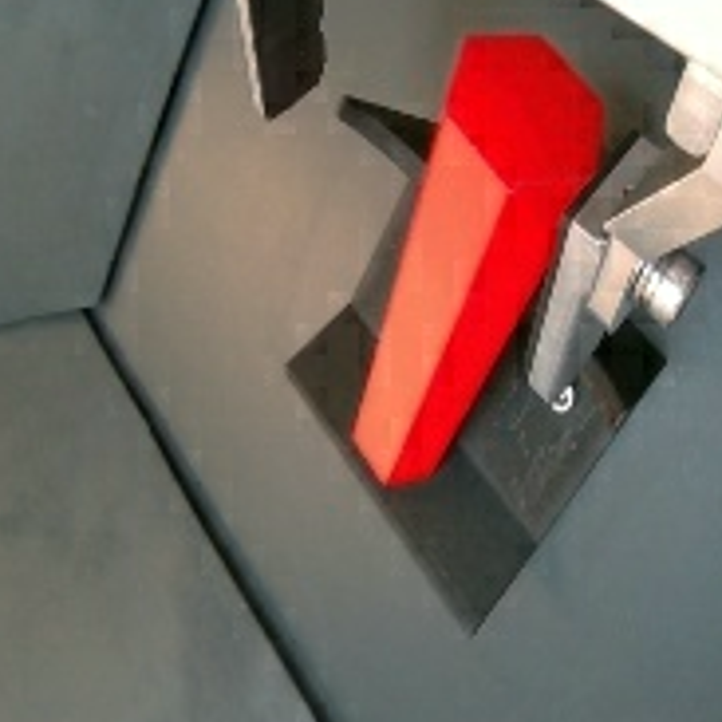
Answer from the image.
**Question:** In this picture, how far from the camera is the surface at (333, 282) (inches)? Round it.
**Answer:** The surface at (333, 282) is at a depth of 12 inches.

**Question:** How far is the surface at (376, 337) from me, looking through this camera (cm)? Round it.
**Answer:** Measured from the camera, the surface at (376, 337) is 29 centimeters away.

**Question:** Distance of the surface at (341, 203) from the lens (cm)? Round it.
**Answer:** Measured from the camera, the surface at (341, 203) is 30 centimeters away.

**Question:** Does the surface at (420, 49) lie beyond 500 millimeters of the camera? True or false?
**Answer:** False

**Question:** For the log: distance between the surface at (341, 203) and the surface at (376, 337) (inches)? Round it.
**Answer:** A straight line from the surface at (341, 203) to the surface at (376, 337) would be 2 inches long.

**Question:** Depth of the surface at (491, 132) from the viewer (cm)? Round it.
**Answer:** From the lens, the surface at (491, 132) is about 14 centimeters away.

